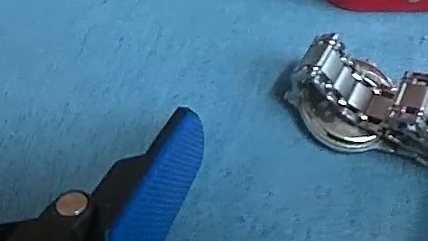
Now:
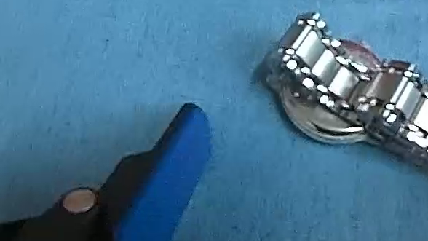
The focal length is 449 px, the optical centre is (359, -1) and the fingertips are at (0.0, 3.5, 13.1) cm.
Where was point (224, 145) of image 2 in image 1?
[229, 148]
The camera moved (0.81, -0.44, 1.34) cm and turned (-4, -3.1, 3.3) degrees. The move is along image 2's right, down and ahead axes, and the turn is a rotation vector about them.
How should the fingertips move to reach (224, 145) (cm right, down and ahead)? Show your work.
Match in image 1: (229, 148)
Lens distortion: noticeable, but triangulation still works here
Without the rotation = (229, 148) rotated by (4, 3.1, -3.3) degrees = (265, 118)
Parallax in x = 265 − 224 = 41 px
Pixels from centre = 265 − 359 = -94 px
Depth = (focal length × move right − pixels from centre × move ahead) ÷ parallax = (449 × 0.81 − (-94) × 1.34) ÷ 41 = (363.69 − (-125.96)) ÷ 41 = 489.65 ÷ 41 = 11.9 cm
Right of the camera ≈ -3.9 cm
Down from the camera ≈ 4.2 cm
From the fingertips = (right, down, depth) − fingertips = (-3.9, 4.2, 11.9) − (0.0, 3.5, 13.1) = (-3.9, 0.7, -1.2) cm
Is that point where the fingertips would close? maybe
